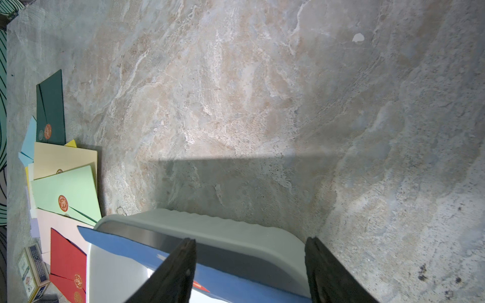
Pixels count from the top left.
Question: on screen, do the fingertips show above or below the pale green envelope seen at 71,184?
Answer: below

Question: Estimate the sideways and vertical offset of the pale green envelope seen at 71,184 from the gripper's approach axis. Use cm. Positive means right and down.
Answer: [-31.2, 9.7]

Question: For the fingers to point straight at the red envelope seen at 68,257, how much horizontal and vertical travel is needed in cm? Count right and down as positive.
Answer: [-33.3, 21.8]

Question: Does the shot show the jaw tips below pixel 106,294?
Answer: no

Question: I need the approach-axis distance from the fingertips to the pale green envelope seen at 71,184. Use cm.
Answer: 17.7

